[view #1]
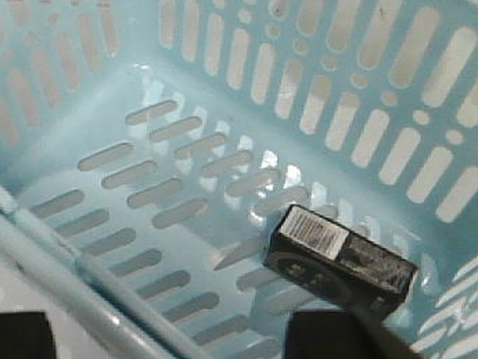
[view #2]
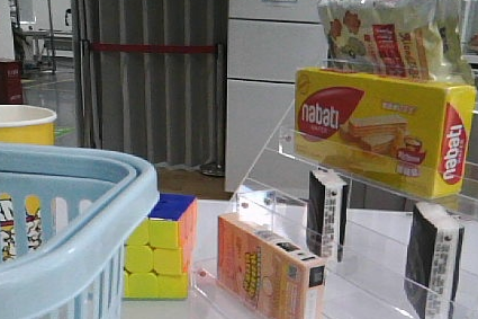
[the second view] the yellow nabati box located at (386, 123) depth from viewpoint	0.487 m
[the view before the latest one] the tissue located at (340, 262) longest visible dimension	0.073 m
